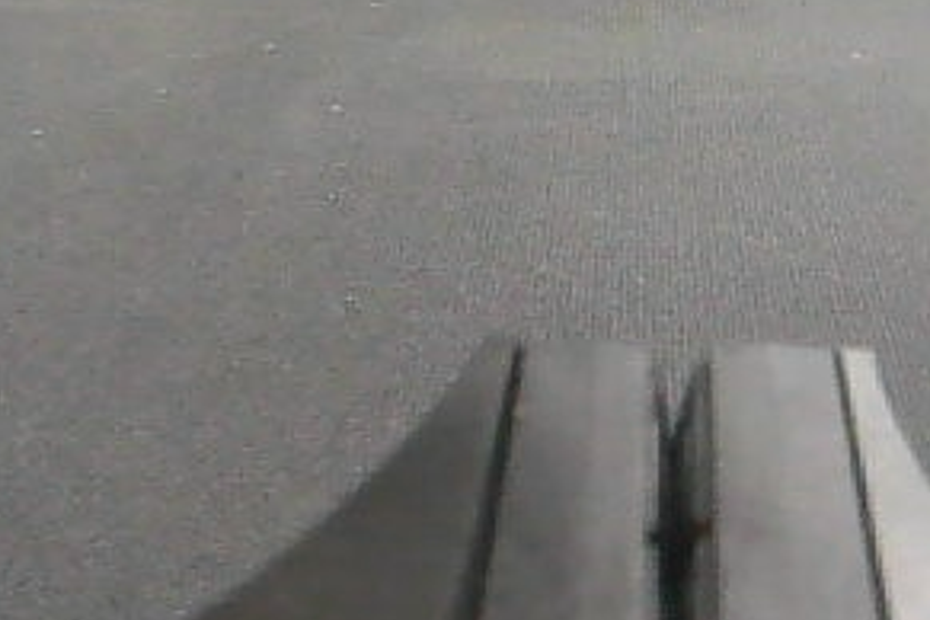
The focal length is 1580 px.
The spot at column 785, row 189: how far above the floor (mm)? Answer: 0mm
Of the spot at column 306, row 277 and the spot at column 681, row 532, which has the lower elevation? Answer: the spot at column 306, row 277
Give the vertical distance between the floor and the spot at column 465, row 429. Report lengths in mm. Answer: 155mm
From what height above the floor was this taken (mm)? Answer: 209mm
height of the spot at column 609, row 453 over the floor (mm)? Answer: 156mm
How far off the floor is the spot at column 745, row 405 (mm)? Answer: 156mm
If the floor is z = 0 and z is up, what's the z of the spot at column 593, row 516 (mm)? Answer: 156mm
